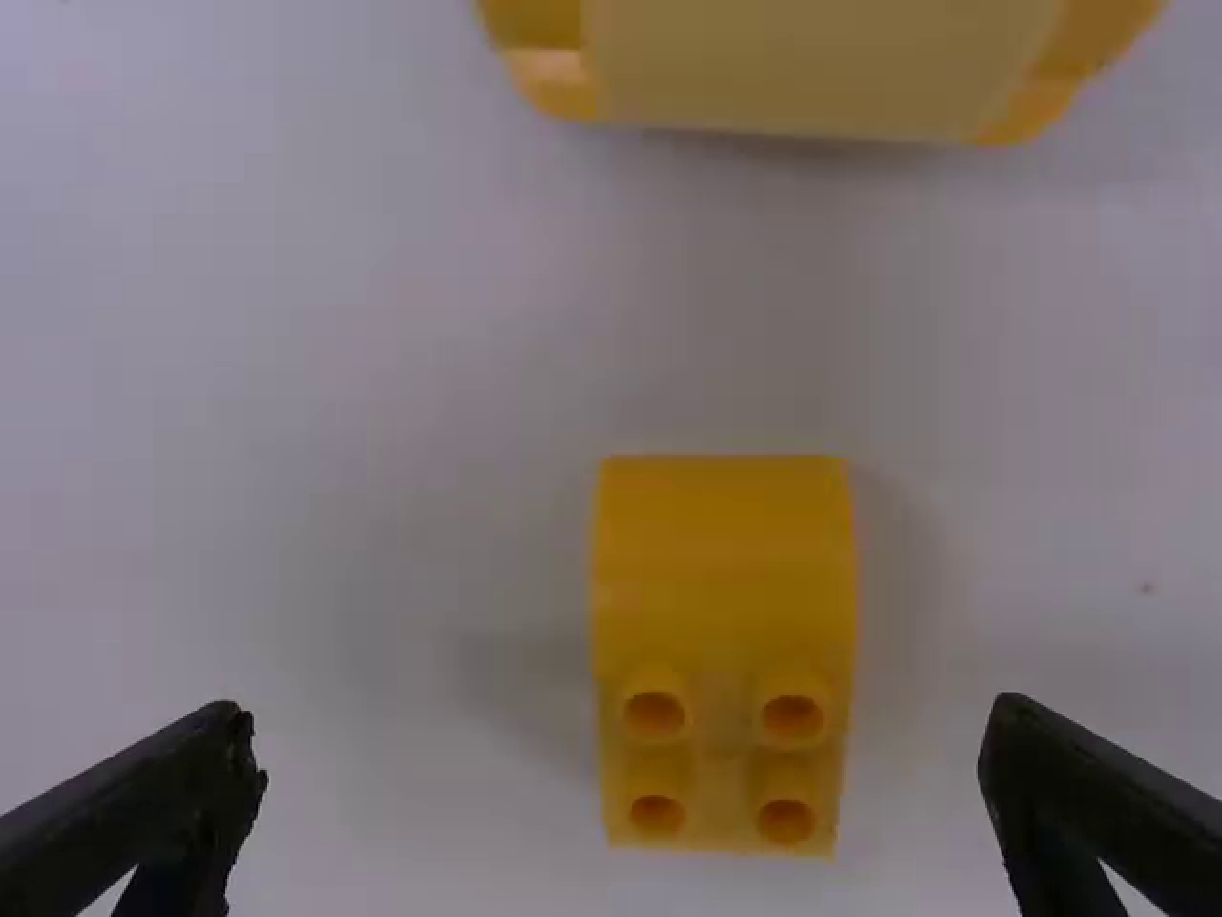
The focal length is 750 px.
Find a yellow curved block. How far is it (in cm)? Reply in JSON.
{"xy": [724, 652], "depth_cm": 8.5}
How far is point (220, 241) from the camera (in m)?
0.097
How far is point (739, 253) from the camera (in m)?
0.090
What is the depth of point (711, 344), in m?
0.095
